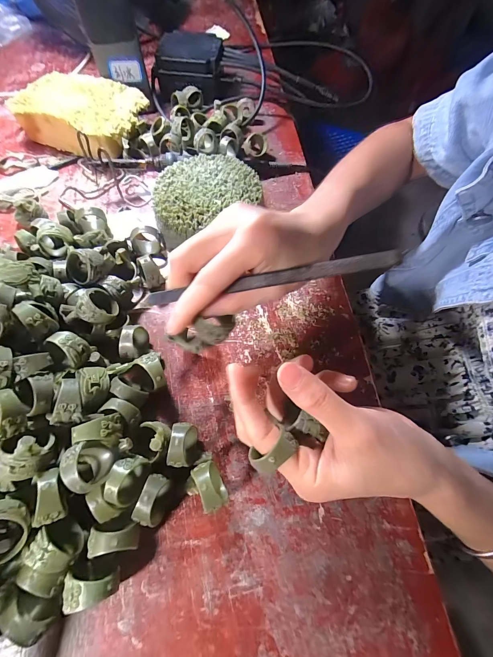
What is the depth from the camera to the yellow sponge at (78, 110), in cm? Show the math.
Opposite edges: (12, 96), (134, 133)
Physical span parallel to the image plane ≈ 15.0 cm
Span in the image = √((134 - 12)² + (133 - 96)²) = 127 px
Focal length ≈ 280 px
Distance from the camera = focal length × physical span / span in the image = 280 × 15.0 / 127 = 33.1 cm
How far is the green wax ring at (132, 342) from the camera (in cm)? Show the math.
Opposite edges: (131, 325), (131, 360)
Physical span parallel to the image plane ≈ 2.8 cm
Span in the image = 360 - 325 = 35 px
Distance from the camera = focal length × physical span / span in the image = 280 × 2.8 / 35 = 22.4 cm
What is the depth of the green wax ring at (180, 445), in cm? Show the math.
Opposite edges: (187, 422), (178, 468)
Physical span parallel to the image plane ≈ 3.2 cm
Span in the image = √((187 - 178)² + (468 - 422)²) = 47 px
Distance from the camera = focal length × physical span / span in the image = 280 × 3.2 / 47 = 19.1 cm
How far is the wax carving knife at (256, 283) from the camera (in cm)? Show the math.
Opposite edges: (141, 300), (402, 256)
Physical span parallel to the image plane ≈ 16.5 cm
Span in the image = √((402 - 141)² + (300 - 256)²) = 265 px
Distance from the camera = focal length × physical span / span in the image = 280 × 16.5 / 265 = 17.4 cm
